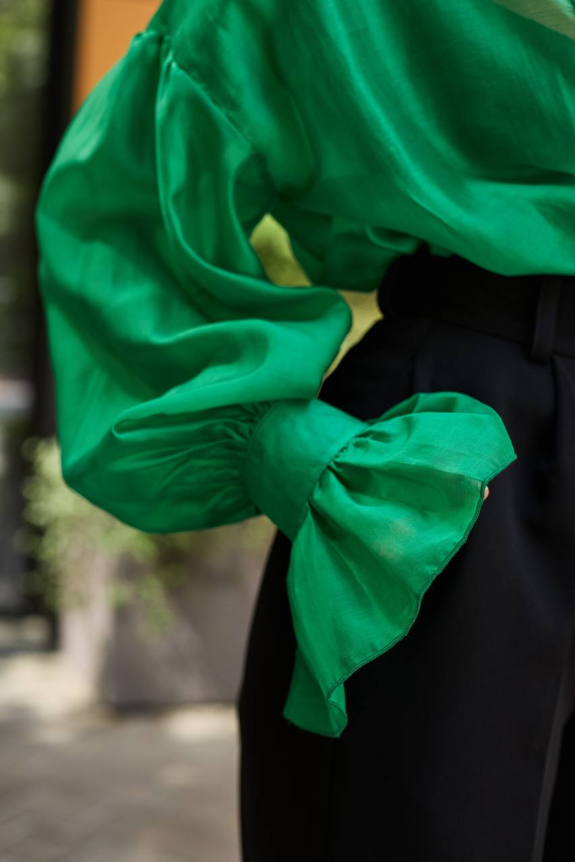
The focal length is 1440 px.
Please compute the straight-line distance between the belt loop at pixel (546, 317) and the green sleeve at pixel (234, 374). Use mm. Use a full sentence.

The distance separating the belt loop at pixel (546, 317) and the green sleeve at pixel (234, 374) is roughly 190mm.

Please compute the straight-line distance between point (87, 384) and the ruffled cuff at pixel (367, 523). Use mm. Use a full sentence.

The distance separating point (87, 384) and the ruffled cuff at pixel (367, 523) is roughly 257mm.

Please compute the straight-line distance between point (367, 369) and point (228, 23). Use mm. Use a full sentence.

The distance separating point (367, 369) and point (228, 23) is roughly 230mm.

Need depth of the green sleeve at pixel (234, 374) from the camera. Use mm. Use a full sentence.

From the viewpoint of this photo, the green sleeve at pixel (234, 374) is 873mm away.

